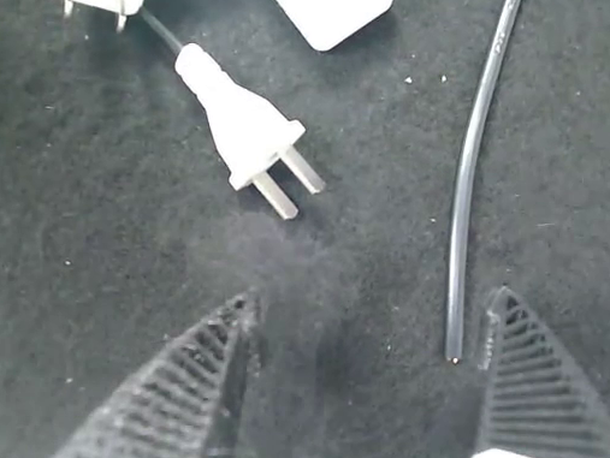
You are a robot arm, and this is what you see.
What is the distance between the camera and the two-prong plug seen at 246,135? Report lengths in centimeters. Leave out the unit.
14.4
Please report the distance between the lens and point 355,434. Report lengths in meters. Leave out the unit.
0.148
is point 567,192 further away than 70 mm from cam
yes
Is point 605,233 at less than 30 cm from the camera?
yes
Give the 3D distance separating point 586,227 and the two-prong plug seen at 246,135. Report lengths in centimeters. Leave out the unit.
10.0
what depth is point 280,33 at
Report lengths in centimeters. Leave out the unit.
16.5
